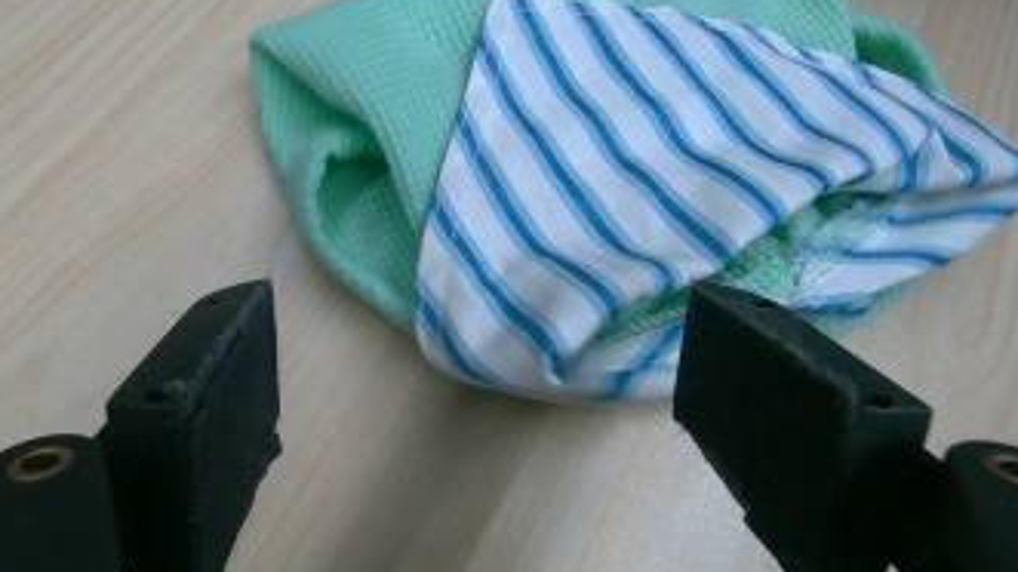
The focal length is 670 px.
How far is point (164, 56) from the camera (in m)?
0.181
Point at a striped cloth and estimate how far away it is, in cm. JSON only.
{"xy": [668, 139], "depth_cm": 15.5}
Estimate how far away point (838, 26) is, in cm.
17.4
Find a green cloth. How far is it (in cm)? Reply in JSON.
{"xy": [361, 63], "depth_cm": 15.6}
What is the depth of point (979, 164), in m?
0.155
